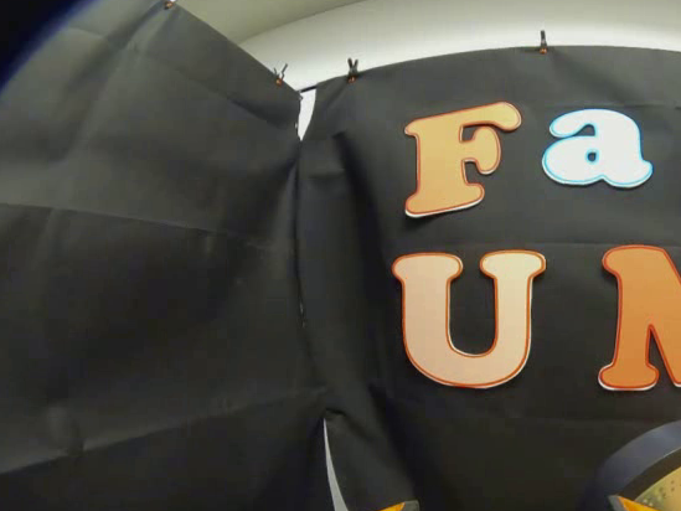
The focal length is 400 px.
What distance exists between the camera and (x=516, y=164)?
79.4cm

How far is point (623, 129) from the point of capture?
67.9cm

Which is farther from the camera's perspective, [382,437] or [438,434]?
[382,437]

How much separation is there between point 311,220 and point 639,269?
0.798m

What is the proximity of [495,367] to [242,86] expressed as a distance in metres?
1.007

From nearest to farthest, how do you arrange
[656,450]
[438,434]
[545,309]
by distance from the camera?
[656,450]
[545,309]
[438,434]

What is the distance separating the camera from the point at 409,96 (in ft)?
3.375

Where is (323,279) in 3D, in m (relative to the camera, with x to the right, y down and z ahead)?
(-0.045, 0.067, 1.017)

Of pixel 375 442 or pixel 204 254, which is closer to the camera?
pixel 204 254

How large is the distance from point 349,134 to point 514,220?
56.1 centimetres

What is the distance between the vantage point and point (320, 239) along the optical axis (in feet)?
3.422

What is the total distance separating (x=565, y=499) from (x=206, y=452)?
0.733m

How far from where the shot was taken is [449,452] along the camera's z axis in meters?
0.753

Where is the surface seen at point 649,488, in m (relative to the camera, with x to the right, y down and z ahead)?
(0.235, 0.213, 0.192)

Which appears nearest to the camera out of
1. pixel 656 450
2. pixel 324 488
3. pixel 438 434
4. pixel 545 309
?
pixel 656 450

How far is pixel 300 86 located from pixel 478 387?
1173 mm

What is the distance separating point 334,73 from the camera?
123.6 centimetres

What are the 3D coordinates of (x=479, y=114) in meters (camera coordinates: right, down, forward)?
(0.299, -0.405, 0.886)

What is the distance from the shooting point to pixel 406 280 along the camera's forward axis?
0.864 metres

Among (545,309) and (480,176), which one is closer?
(545,309)

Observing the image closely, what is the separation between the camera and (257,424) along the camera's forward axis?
771mm

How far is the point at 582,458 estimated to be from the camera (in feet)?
1.840

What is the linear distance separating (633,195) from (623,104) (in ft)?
0.933
